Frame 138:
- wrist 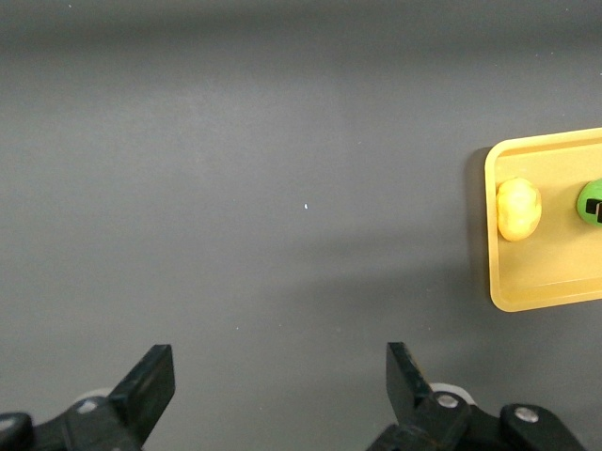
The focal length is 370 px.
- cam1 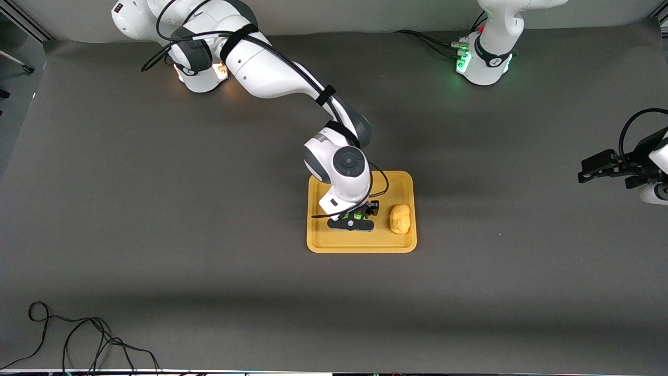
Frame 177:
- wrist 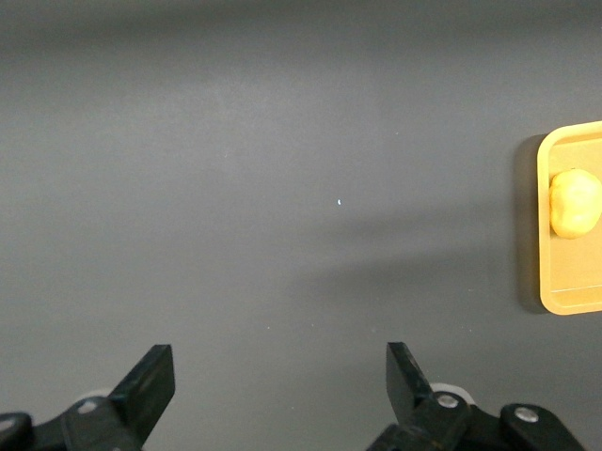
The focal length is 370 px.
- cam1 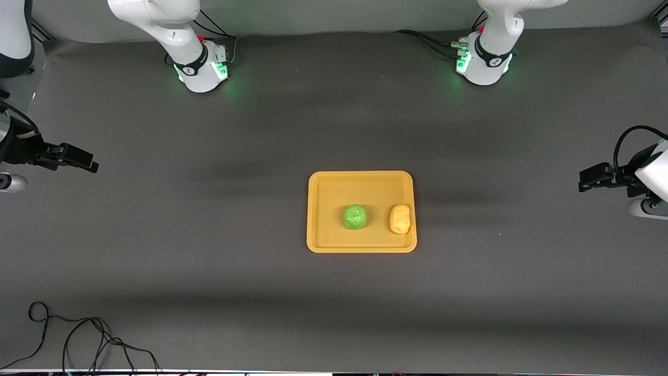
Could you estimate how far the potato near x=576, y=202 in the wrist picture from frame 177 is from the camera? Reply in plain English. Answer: The range from the camera to the potato near x=576, y=202 in the wrist picture from frame 177 is 0.454 m.
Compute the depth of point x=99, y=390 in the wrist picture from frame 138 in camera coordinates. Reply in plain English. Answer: The camera sees point x=99, y=390 in the wrist picture from frame 138 at a depth of 0.572 m.
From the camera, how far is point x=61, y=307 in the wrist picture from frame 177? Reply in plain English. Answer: The camera is separated from point x=61, y=307 in the wrist picture from frame 177 by 0.553 m.
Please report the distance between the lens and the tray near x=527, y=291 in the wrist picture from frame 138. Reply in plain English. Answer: The tray near x=527, y=291 in the wrist picture from frame 138 lies at roughly 0.578 m from the camera.
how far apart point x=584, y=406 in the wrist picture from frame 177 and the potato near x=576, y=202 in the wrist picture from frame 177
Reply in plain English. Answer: Measured point to point, point x=584, y=406 in the wrist picture from frame 177 and the potato near x=576, y=202 in the wrist picture from frame 177 are 0.348 m apart.
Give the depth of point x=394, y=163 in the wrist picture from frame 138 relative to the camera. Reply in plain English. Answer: From the look of it, point x=394, y=163 in the wrist picture from frame 138 is 0.541 m from the camera.
